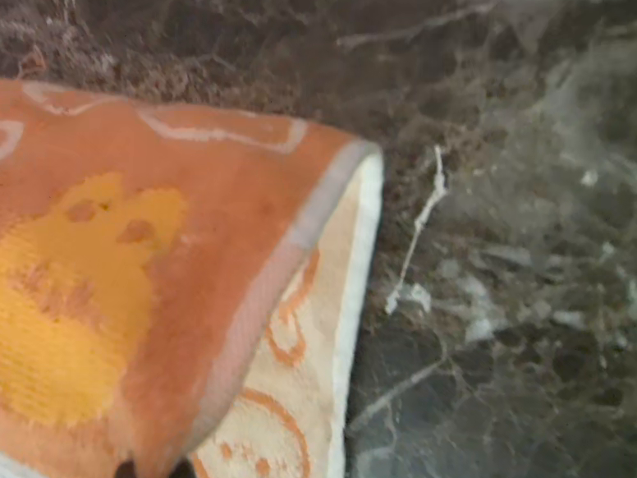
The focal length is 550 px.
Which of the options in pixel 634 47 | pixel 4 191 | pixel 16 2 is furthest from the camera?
pixel 16 2

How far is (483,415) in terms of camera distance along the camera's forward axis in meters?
0.21

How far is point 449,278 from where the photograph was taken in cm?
20.5

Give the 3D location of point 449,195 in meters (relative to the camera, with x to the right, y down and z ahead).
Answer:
(0.040, -0.014, 0.202)

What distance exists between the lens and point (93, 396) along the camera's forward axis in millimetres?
91

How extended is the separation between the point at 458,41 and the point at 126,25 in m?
0.13

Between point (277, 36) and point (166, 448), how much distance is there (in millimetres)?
159

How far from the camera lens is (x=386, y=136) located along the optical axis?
0.20 metres

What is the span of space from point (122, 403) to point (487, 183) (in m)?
0.14

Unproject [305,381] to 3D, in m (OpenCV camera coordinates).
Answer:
(-0.007, 0.049, 0.218)

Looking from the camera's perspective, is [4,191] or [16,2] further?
[16,2]

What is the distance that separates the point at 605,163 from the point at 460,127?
3.9 cm

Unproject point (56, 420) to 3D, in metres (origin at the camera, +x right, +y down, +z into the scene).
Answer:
(-0.046, 0.031, 0.092)

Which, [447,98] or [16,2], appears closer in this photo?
[447,98]

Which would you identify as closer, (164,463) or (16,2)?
(164,463)

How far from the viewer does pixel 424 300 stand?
0.21m

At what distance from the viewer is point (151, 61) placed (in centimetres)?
22.0

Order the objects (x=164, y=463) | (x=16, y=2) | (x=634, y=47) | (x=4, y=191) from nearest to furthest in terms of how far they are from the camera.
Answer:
(x=164, y=463), (x=4, y=191), (x=634, y=47), (x=16, y=2)

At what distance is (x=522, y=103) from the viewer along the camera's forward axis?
7.68 inches

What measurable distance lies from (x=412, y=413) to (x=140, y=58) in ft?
0.54

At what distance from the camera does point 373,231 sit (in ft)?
0.68

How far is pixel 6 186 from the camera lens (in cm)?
11.3

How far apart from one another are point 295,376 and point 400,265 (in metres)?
0.05
